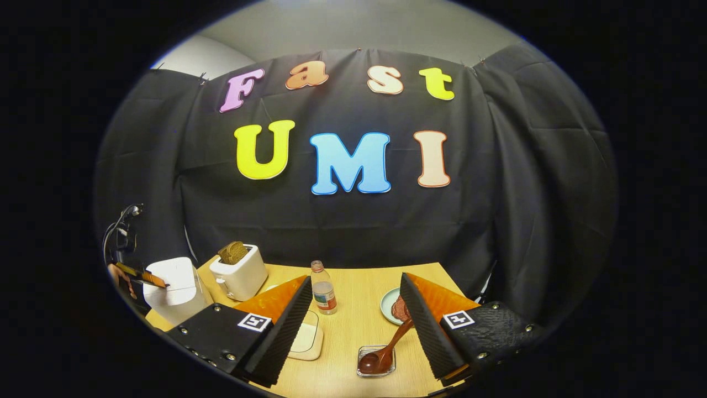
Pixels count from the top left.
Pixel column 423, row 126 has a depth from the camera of 0.732 metres.
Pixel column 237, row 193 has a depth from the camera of 0.737 metres.
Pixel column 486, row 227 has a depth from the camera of 0.739 metres.
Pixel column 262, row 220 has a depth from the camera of 0.765 metres.
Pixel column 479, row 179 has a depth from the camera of 0.732 metres.
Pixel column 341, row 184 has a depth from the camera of 0.758 metres.
